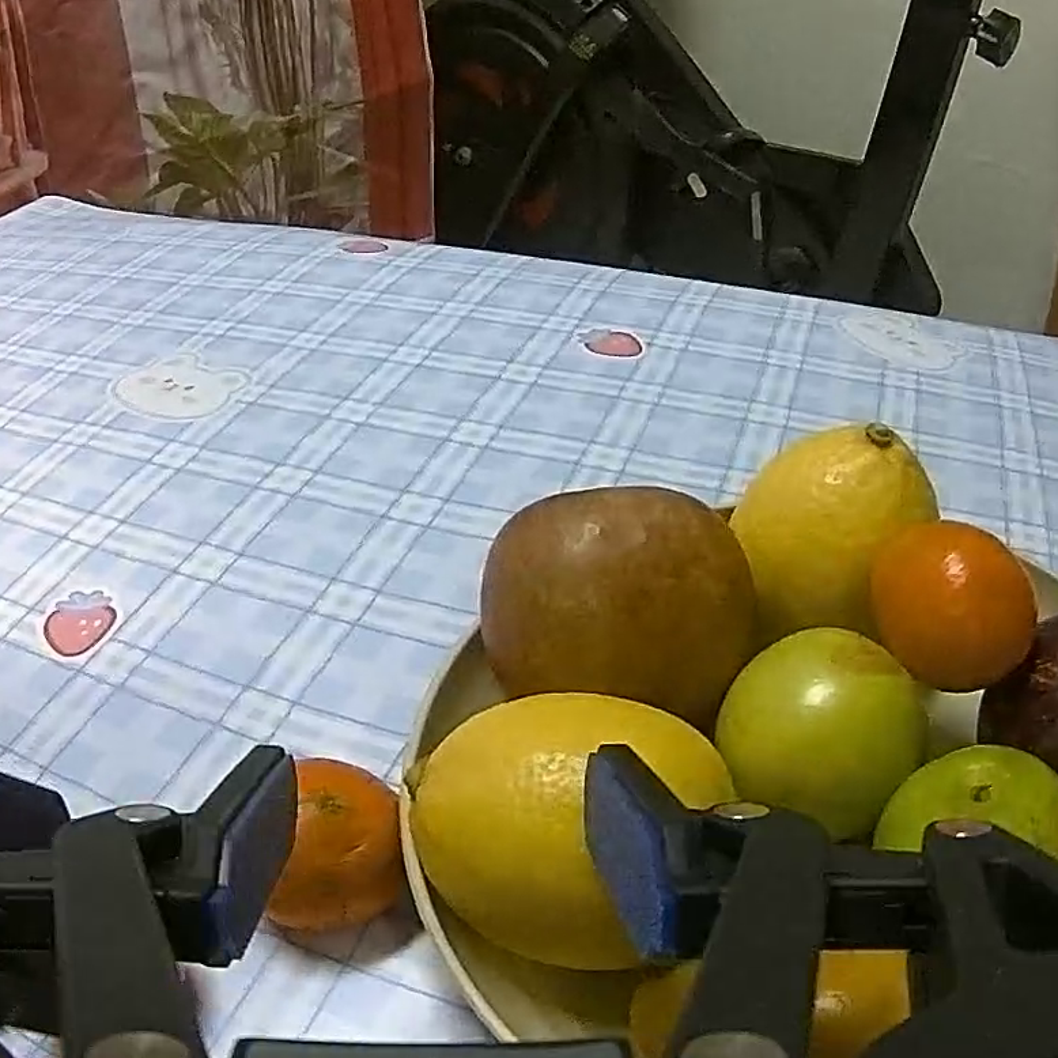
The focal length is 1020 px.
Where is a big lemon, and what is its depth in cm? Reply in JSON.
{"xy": [537, 817], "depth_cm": 16.5}
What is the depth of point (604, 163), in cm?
115.8
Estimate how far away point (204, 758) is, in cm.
24.6
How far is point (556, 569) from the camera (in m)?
0.206
